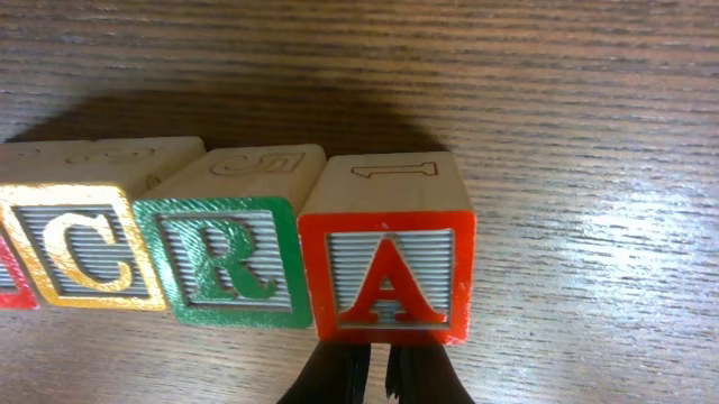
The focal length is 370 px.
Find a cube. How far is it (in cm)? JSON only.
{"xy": [388, 219], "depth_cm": 6.1}
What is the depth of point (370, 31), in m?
0.076
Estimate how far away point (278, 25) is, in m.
0.078
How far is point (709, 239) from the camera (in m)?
0.088
